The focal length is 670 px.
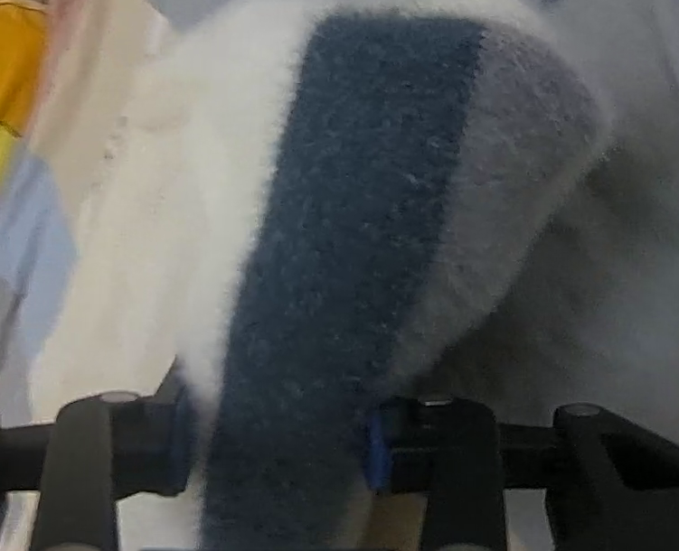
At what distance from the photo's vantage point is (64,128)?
0.70 m

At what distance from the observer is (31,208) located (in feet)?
2.42

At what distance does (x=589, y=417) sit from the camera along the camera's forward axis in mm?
95

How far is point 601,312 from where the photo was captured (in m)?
0.17

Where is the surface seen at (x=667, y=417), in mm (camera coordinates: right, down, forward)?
(83, 37, 153)

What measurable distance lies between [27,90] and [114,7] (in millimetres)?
313

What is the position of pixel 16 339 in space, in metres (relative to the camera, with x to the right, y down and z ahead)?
(-0.382, 0.082, 0.737)

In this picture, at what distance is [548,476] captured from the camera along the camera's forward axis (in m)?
0.09

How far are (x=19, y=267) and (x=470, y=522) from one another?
0.79m

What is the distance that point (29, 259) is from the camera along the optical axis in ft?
2.41

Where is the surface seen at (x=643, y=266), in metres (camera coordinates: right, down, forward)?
(0.081, -0.001, 0.168)

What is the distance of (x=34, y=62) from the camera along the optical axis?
2.835 feet

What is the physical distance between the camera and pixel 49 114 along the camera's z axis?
2.366 ft

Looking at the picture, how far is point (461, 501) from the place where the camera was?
7.4 centimetres
